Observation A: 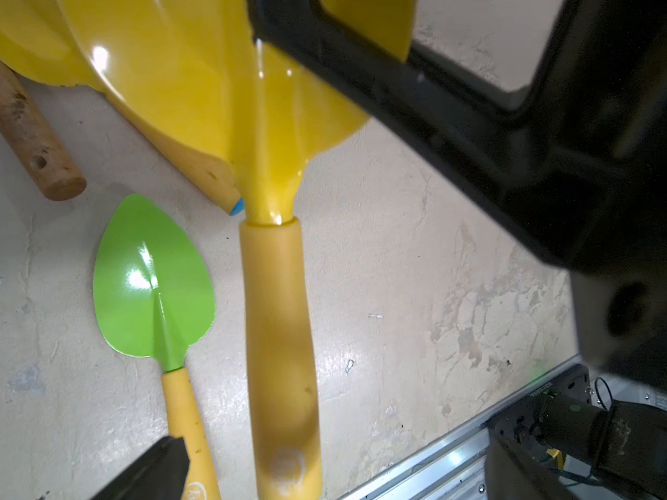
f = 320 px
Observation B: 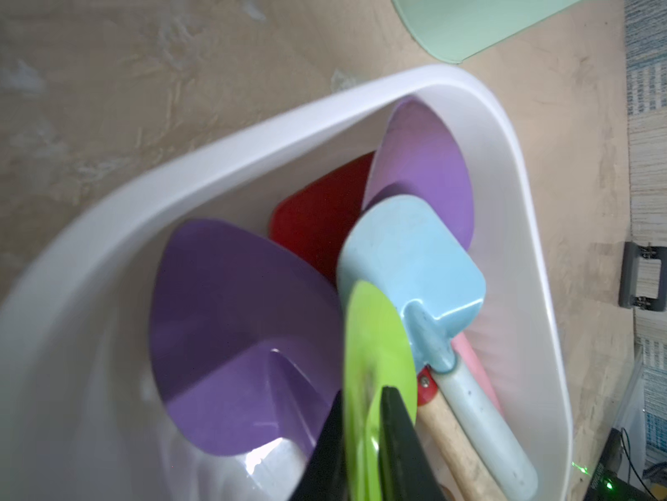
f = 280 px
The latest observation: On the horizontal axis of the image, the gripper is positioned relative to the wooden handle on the left.
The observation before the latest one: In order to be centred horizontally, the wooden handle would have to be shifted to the right.
